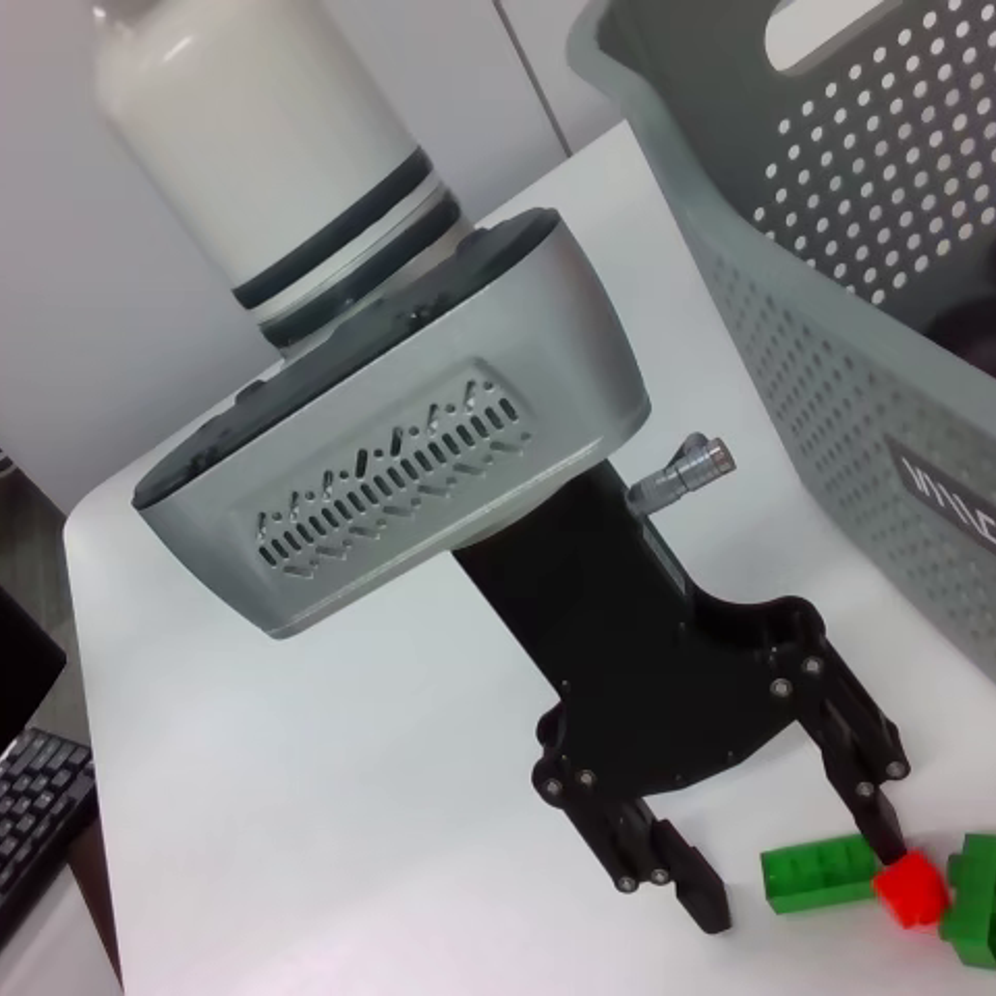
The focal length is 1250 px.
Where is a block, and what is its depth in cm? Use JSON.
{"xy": [905, 889], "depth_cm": 33.7}
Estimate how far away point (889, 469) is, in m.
0.335
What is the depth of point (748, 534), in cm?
46.9
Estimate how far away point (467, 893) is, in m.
0.423
